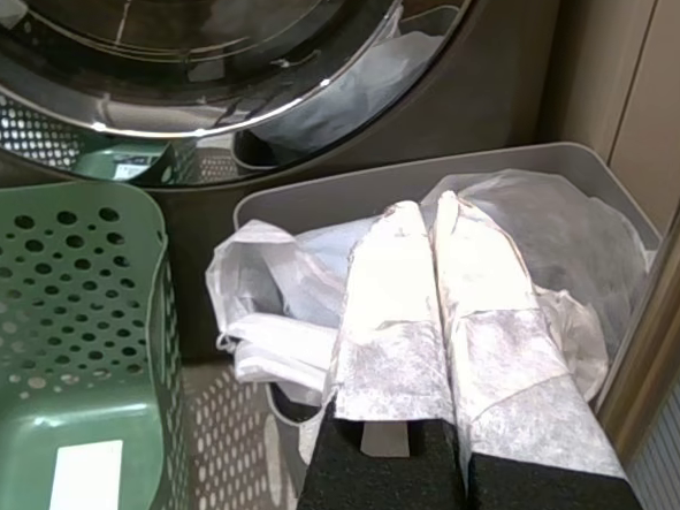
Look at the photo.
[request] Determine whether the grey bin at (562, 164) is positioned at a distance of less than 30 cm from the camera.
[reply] No.
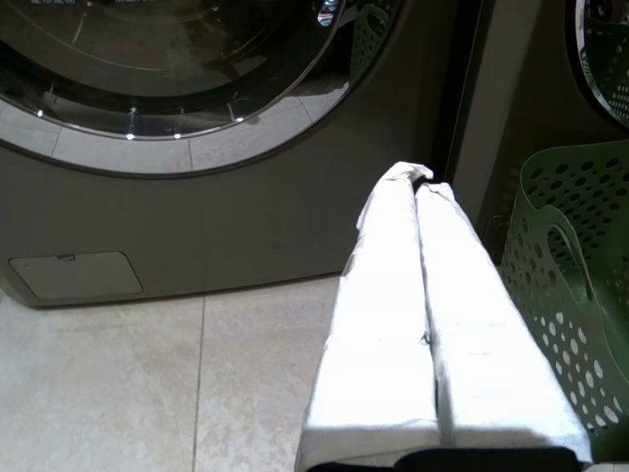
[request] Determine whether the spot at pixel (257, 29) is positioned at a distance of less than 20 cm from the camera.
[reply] No.
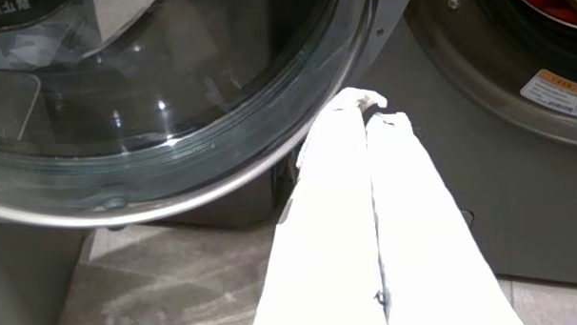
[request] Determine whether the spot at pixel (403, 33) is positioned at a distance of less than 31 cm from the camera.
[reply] No.
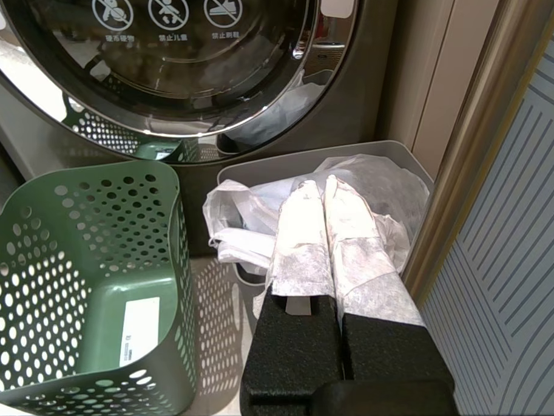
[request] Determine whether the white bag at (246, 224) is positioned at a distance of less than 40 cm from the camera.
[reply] No.
